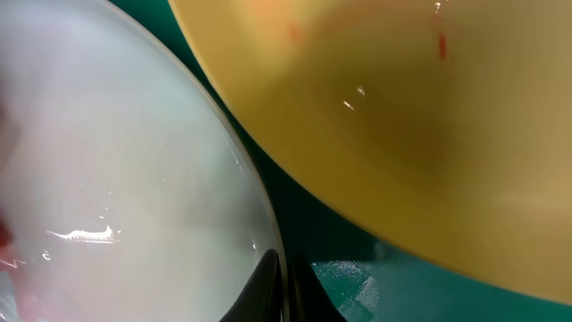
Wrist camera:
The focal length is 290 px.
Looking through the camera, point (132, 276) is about 4.6 in away.
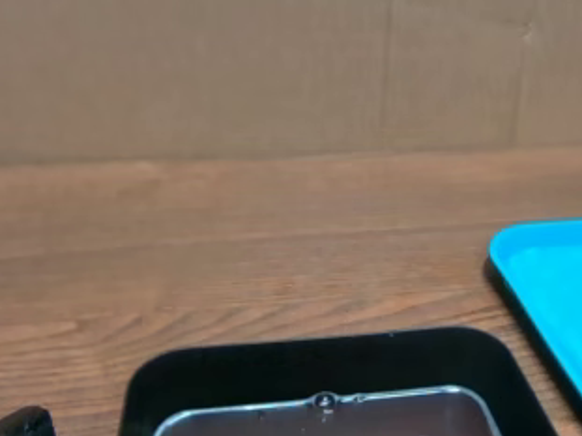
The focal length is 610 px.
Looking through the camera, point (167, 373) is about 11.9 in away.
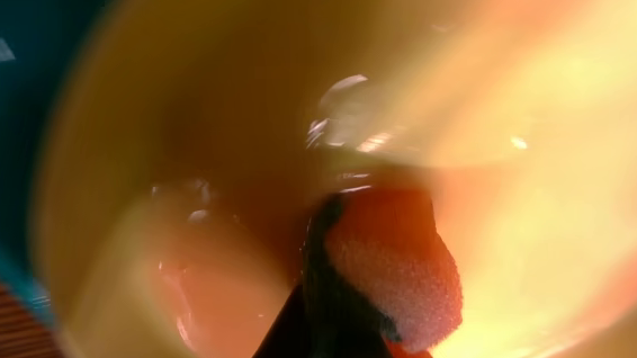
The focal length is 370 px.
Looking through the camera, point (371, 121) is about 2.9 in away.
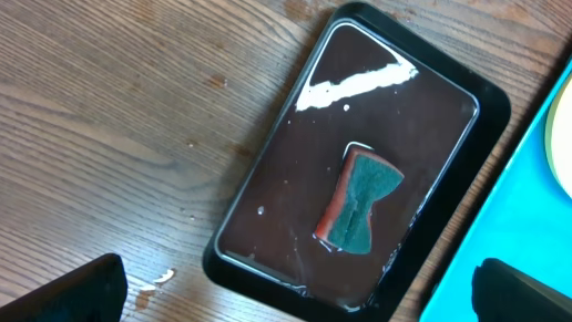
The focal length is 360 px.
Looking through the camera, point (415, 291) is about 15.2 in away.
